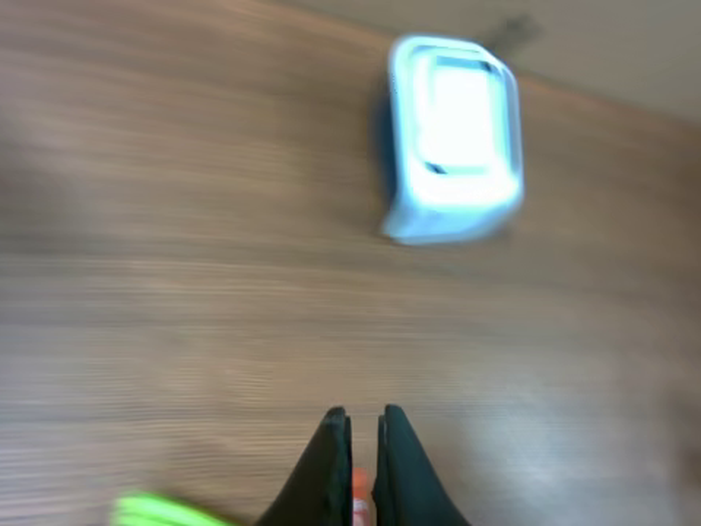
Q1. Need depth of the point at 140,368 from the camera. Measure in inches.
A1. 10.8

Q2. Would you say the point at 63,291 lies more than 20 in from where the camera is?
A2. No.

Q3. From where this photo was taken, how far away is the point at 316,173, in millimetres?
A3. 357

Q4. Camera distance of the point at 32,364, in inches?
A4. 10.2

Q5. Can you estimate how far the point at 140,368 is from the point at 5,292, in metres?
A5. 0.083

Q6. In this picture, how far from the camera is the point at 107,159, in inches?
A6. 12.1

